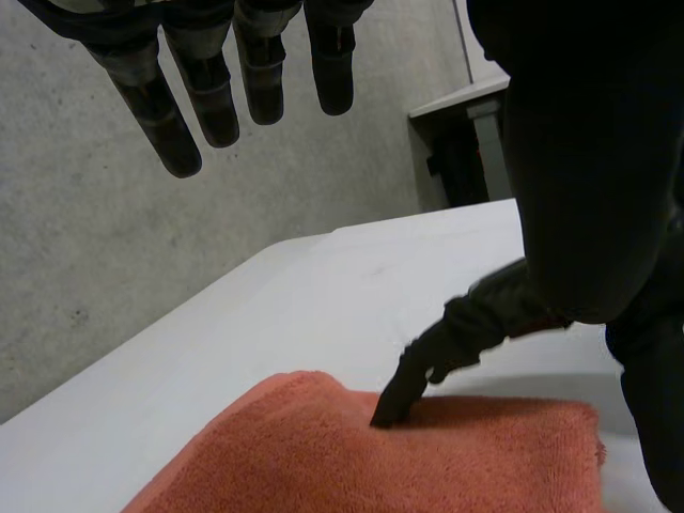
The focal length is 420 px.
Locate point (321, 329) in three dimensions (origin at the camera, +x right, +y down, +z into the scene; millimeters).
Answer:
(-24, 77, 466)

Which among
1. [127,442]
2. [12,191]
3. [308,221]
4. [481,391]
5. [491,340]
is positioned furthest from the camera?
[308,221]

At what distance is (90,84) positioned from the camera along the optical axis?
0.66 meters

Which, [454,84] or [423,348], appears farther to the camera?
[454,84]

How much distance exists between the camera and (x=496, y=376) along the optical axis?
307 mm

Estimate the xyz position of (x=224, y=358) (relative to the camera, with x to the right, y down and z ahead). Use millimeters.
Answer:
(-135, 113, 480)

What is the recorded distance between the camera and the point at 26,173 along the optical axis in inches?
22.72

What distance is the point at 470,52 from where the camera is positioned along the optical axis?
2.44m

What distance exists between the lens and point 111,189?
67.5 cm

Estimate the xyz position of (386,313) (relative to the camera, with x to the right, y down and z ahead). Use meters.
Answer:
(0.046, 0.058, 0.452)

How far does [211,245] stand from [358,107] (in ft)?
2.57

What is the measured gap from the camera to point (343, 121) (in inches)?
50.72

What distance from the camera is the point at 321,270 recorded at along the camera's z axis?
2.144ft

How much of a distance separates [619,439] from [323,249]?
577 mm

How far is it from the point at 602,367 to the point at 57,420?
1.820 feet

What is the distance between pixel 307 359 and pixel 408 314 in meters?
0.11

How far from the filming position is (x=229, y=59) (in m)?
0.91

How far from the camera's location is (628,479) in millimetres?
206

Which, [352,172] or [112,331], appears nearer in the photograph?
[112,331]

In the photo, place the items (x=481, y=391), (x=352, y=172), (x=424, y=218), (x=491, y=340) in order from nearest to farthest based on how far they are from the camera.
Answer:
1. (x=491, y=340)
2. (x=481, y=391)
3. (x=424, y=218)
4. (x=352, y=172)

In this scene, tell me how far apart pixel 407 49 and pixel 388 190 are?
710 mm

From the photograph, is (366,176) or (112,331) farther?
(366,176)

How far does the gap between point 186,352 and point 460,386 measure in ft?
1.21
